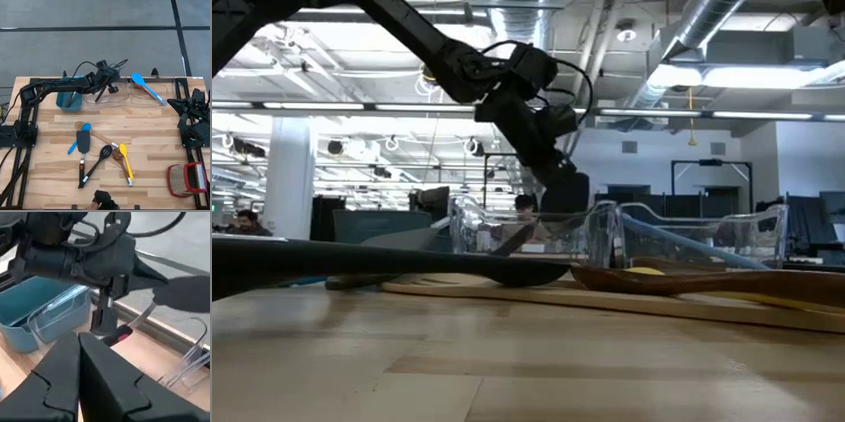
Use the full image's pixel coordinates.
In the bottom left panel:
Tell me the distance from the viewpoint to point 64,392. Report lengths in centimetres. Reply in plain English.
Along the camera's viewing axis, point 64,392 is 6.6 centimetres out.
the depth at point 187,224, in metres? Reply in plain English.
From the viewpoint of this photo, point 187,224 is 3.025 metres away.
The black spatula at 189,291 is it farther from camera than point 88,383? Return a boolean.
true
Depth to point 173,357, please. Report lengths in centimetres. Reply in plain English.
Point 173,357 has a depth from the camera of 59.5 centimetres.
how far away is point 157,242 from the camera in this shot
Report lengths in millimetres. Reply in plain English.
Looking through the camera, point 157,242 is about 2848 millimetres away.
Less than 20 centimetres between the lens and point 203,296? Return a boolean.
false
